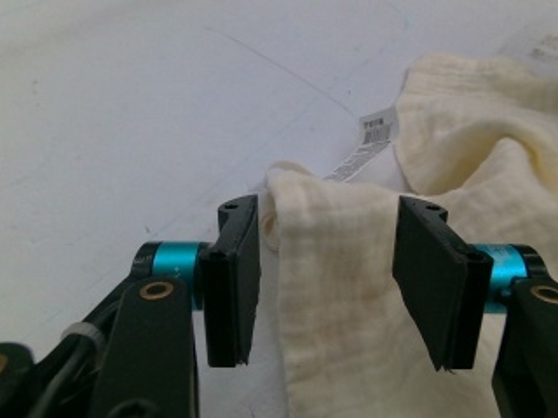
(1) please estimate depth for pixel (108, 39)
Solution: 23.0 centimetres.
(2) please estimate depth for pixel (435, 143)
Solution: 19.9 centimetres.
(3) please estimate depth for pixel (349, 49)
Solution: 25.2 centimetres.
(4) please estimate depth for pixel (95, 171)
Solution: 17.4 centimetres.
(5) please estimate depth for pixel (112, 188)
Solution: 16.9 centimetres.
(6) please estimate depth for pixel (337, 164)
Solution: 19.2 centimetres.
